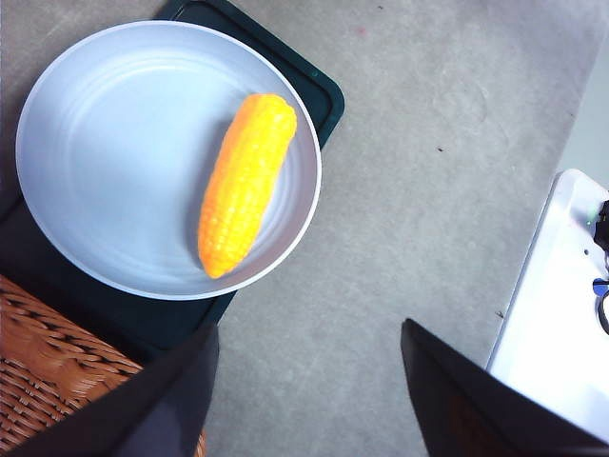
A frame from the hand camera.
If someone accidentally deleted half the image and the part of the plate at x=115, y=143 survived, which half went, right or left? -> right
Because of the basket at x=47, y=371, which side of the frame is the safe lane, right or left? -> right
